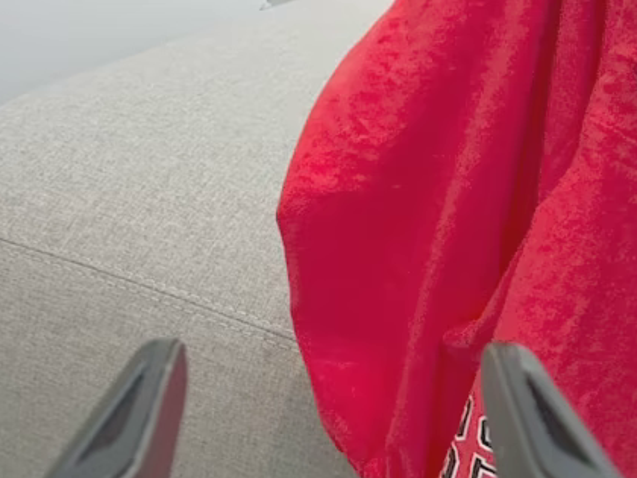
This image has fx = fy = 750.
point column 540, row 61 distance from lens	21.7 centimetres.
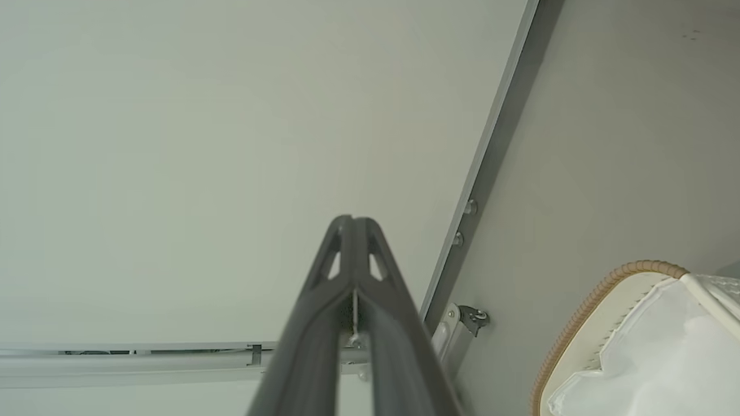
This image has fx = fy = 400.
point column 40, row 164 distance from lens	63.1 centimetres.
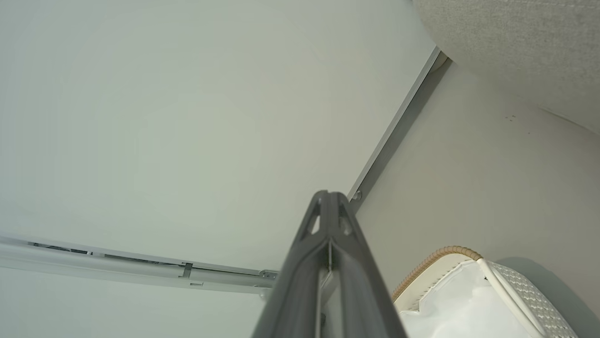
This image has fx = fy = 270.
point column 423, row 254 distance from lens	61.3 centimetres.
